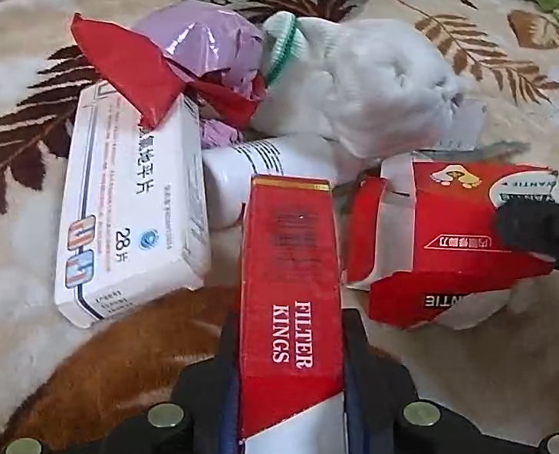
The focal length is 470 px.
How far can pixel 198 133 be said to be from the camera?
0.171 m

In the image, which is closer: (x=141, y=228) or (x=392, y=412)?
(x=392, y=412)

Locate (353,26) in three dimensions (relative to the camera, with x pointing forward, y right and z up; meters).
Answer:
(0.165, 0.028, 0.076)

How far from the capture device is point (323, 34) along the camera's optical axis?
0.176 m

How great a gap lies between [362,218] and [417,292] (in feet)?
0.114

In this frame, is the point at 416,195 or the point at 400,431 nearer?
the point at 400,431

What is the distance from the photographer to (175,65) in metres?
0.161

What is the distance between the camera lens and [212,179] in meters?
0.163

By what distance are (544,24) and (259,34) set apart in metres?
0.492

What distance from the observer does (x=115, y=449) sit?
70 millimetres

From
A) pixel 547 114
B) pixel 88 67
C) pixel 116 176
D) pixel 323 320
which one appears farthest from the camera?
pixel 547 114

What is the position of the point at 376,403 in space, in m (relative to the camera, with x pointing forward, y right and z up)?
(0.083, 0.018, -0.033)

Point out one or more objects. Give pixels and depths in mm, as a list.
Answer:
- white medicine box [134,219]: 141 mm
- torn red carton [438,243]: 159 mm
- red cigarette pack [291,297]: 110 mm
- purple wrapper [203,48]: 164 mm
- crumpled white sock [373,86]: 149 mm

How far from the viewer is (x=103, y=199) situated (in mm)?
151

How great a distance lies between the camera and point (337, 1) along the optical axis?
35.4 centimetres

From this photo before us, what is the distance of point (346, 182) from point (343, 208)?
0.013 meters

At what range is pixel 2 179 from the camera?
169 millimetres

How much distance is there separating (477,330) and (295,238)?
103 mm
